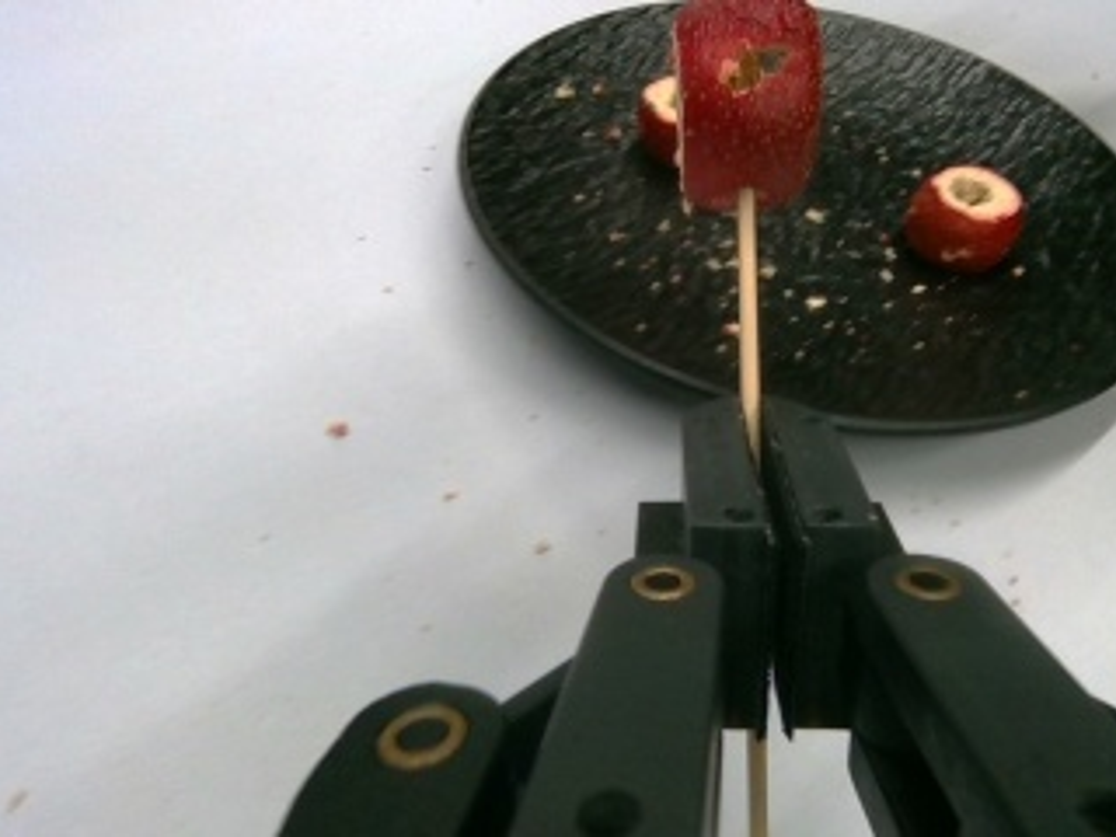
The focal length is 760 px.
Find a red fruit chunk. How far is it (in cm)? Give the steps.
Position in the image: (748, 43)
Edges: (681, 104), (817, 104)
Size in the image = 817 − 681 = 136 px
Physical size ≈ 1.6 cm
Depth = focal length × physical size ÷ size in the image = 760 × 1.6 ÷ 136 = 8.9 cm
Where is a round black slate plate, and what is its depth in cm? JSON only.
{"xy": [915, 350], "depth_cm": 19.1}
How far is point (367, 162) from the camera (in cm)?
23.7
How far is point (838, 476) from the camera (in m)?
0.084
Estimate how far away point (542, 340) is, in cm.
19.8
